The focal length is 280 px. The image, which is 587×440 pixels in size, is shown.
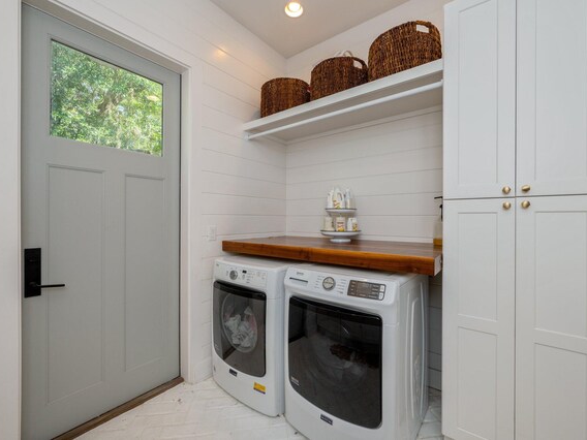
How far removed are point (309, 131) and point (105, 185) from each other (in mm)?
1585

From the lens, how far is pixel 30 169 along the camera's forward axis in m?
1.43

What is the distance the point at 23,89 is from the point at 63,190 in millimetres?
506

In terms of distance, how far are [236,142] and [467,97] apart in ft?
5.39

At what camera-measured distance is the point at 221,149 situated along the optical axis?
220 centimetres

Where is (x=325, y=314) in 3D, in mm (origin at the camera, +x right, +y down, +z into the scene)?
(163, 482, 1422)

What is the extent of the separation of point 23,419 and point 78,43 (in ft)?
6.46

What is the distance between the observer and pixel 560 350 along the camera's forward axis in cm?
113

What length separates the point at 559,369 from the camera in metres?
1.14

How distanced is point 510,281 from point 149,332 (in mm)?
2110

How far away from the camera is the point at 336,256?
156 cm

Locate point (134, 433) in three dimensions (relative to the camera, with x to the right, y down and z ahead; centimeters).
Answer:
(-86, 116, 155)

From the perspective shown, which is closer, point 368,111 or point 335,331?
point 335,331

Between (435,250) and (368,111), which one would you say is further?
(368,111)

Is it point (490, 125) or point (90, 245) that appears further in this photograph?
point (90, 245)

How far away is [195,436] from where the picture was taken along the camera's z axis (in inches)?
60.3

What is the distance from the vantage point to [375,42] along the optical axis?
5.84 feet

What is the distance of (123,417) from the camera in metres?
1.67

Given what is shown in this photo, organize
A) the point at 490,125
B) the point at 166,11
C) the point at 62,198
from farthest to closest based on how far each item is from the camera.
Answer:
the point at 166,11, the point at 62,198, the point at 490,125

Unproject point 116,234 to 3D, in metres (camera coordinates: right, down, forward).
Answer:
(-1.08, 0.09, 1.74)

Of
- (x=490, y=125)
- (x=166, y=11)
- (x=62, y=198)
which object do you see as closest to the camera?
(x=490, y=125)

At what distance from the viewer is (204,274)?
2.08m

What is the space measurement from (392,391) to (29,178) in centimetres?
201
